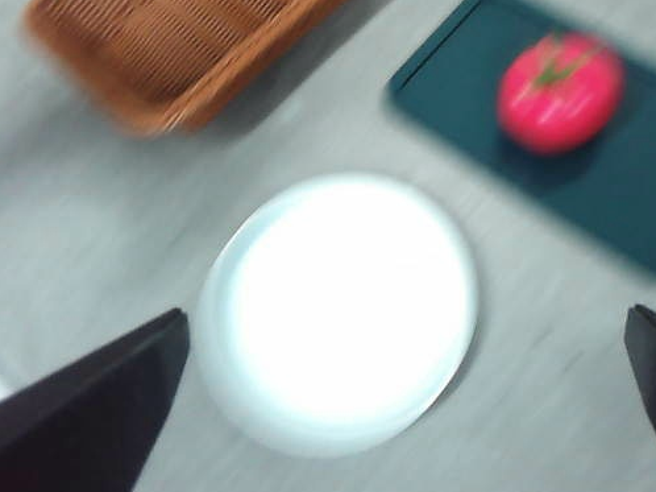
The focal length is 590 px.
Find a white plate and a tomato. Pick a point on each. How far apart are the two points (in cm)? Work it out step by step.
White plate: pixel (336, 315), depth ~ 41.9 cm
Tomato: pixel (561, 86), depth ~ 40.4 cm
Offset across the image ~ 22.2 cm
Depth offset = 41.9 - 40.4 = 1.5 cm
Total distance = sqrt(offset across the image**2 + depth offset**2) = sqrt(22.2**2 + 1.5**2) = 22.3 cm
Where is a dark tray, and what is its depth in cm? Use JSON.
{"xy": [652, 187], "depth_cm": 43.2}
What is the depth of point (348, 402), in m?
0.394
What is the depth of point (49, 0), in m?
0.489
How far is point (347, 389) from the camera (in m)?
0.398
